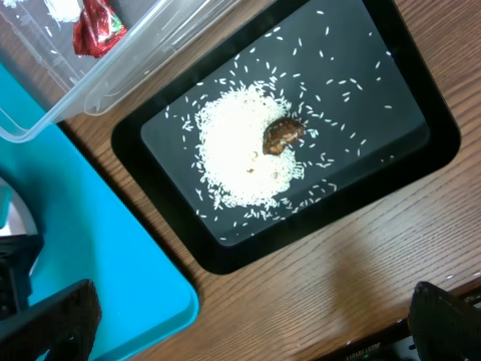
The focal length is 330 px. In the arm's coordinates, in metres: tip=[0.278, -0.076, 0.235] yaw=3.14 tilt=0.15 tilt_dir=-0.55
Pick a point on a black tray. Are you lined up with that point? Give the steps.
Black tray: at (410, 130)
Spot straight below the gripper: (285, 136)
Offset right in the picture ≈ 0.115 m
Offset up in the picture ≈ 0.005 m
Picture right, in the arm's axes = (cos(yaw), sin(yaw)) = (cos(3.14), sin(3.14)) = (-1.000, 0.002)
Picture up, in the arm's axes = (-sin(yaw), cos(yaw)) = (-0.002, -1.000)
Move = offset right × picture right + offset up × picture up = 0.115 × (-1.000, 0.002) + 0.005 × (-0.002, -1.000) = (-0.115, -0.005) m
New position = tip + move = (0.278, -0.076) + (-0.115, -0.005) = (0.163, -0.081) m
Distance to move = √((-0.115)² + (-0.005)²) = 0.115 m
Lined up (within 0.02 m)? 0.115 ≥ 0.02, so no
